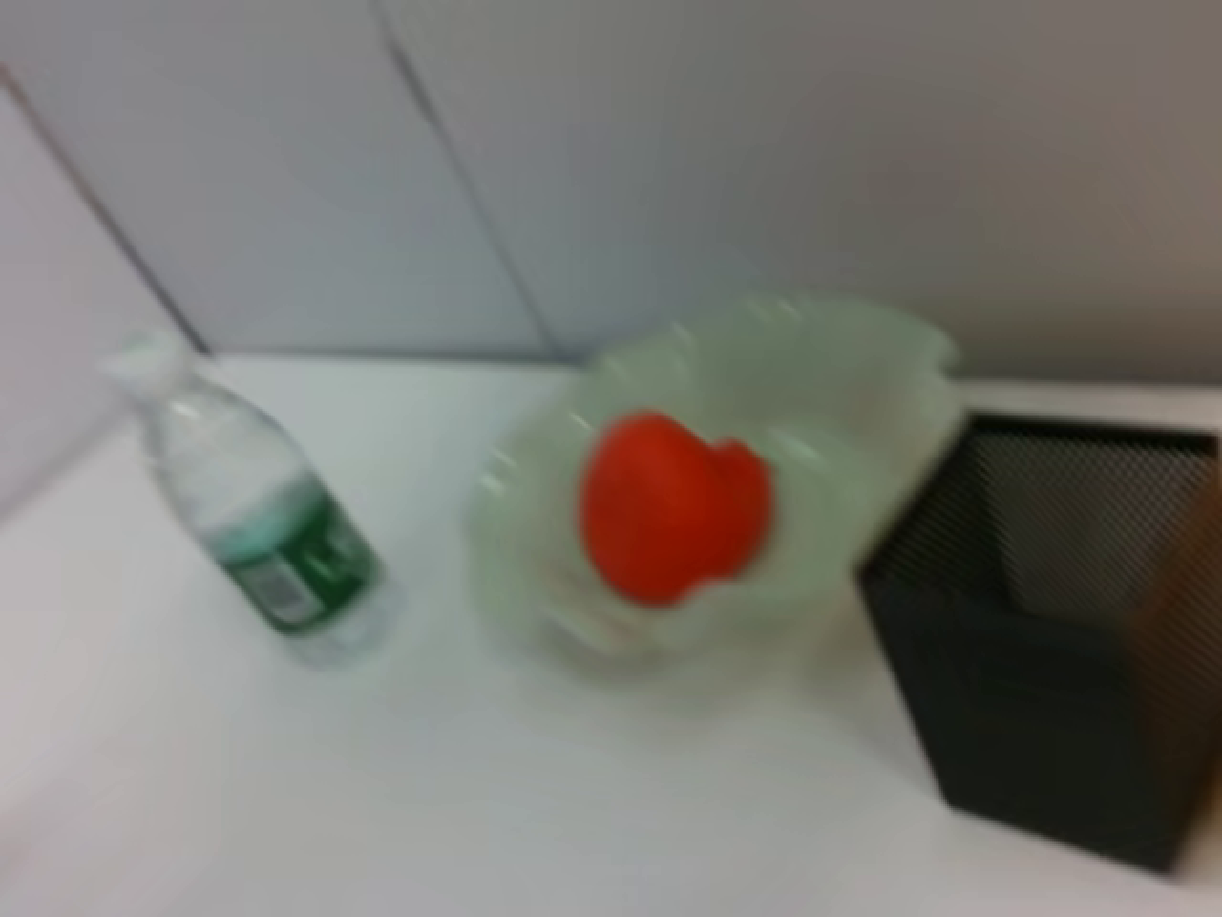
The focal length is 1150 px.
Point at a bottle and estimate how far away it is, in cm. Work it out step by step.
Location: (270, 537)
Endpoints: (124, 350), (371, 639)
Apparent size = √((371 − 124)² + (639 − 350)²) = 380 px
Actual size ≈ 17.3 cm
Distance = focal length × actual size ÷ apparent size = 1150 × 17.3 ÷ 380 = 52.4 cm
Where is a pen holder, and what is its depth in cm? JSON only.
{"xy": [1051, 633], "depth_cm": 27.6}
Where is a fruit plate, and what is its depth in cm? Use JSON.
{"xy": [860, 409], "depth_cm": 51.5}
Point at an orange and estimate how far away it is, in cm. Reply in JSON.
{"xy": [673, 505], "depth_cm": 46.2}
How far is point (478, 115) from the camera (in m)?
0.608
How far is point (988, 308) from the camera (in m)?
0.531
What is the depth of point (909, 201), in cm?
51.1
